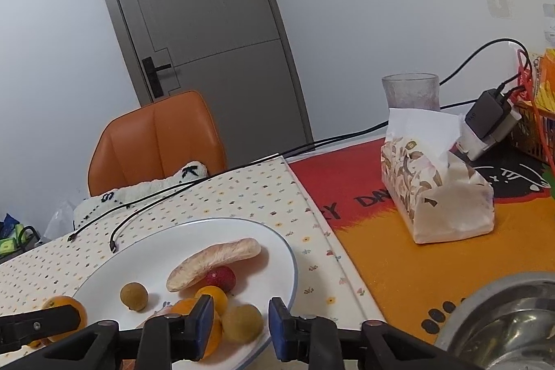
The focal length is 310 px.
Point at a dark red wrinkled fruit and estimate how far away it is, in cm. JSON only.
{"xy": [223, 278], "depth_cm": 24.5}
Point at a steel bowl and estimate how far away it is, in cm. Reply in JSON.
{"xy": [490, 333], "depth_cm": 11.6}
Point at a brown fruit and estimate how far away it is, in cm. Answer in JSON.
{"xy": [132, 294], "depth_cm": 25.9}
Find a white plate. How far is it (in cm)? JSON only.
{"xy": [268, 276], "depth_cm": 23.6}
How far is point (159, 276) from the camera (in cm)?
29.7
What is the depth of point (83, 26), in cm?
125.6
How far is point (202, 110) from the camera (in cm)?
76.8
